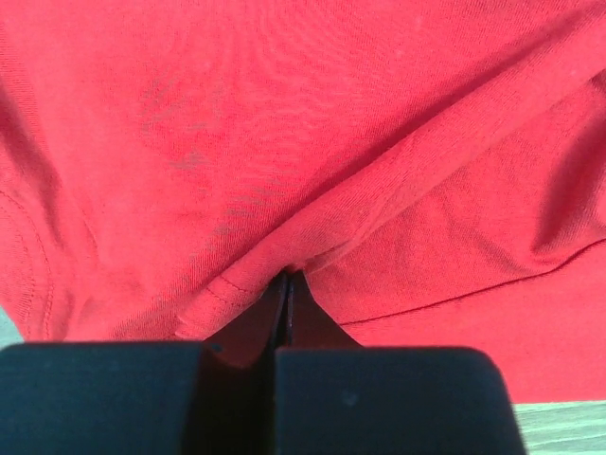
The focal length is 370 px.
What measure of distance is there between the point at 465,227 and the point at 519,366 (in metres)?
0.071

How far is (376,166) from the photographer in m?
0.126

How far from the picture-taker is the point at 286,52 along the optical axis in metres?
0.115

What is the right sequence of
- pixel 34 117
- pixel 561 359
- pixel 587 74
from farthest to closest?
pixel 561 359 → pixel 34 117 → pixel 587 74

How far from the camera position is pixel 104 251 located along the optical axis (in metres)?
0.148

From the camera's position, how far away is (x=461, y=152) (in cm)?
12.0

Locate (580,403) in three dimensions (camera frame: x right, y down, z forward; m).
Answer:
(0.129, 0.080, 0.171)

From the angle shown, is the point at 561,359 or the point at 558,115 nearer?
the point at 558,115

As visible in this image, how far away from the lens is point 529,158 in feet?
0.399

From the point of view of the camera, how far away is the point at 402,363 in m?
0.032

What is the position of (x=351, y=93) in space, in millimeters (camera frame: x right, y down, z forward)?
(15, -44, 119)

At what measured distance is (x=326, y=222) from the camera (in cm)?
13.2

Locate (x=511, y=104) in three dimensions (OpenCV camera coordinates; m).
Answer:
(0.064, -0.039, 0.113)

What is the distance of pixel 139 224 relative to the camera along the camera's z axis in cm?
14.2

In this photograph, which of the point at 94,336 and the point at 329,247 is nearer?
the point at 329,247

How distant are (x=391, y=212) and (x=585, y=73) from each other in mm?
70

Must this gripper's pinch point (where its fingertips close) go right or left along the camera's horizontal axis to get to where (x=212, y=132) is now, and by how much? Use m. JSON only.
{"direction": "left", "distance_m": 0.026}

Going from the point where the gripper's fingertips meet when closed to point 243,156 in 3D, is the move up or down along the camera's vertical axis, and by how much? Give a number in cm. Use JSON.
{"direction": "up", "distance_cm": 4.5}

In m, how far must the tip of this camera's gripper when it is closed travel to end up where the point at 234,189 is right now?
0.042

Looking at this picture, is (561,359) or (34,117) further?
(561,359)

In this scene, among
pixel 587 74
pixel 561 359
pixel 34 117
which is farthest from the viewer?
pixel 561 359

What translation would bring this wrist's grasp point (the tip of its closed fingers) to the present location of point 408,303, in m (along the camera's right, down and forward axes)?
(0.048, 0.010, 0.001)

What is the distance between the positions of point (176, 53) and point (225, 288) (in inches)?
3.40

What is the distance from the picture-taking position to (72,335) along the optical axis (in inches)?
6.65

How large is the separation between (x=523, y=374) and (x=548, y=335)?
0.072 feet

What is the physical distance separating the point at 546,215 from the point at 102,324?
0.182 m

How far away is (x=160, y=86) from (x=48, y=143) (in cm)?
5.0
